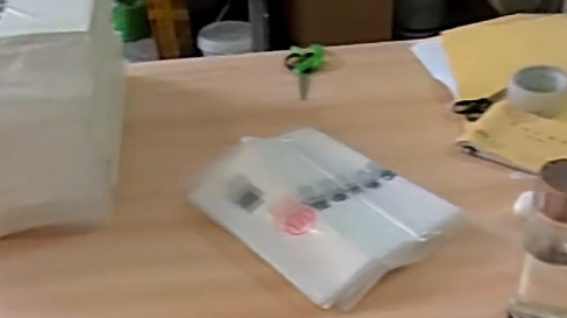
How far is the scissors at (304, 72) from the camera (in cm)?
122.5
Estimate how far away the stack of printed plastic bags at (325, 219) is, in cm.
88.9
